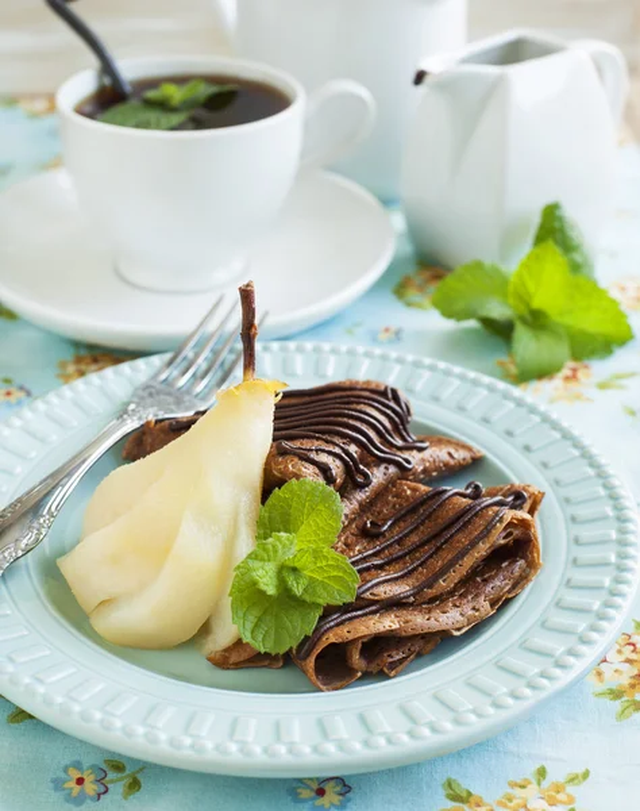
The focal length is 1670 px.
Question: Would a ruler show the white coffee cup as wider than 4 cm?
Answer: yes

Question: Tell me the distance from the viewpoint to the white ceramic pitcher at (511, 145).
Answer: 65.1 cm

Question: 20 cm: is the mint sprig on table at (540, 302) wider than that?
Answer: no

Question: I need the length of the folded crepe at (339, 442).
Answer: 10.7 cm

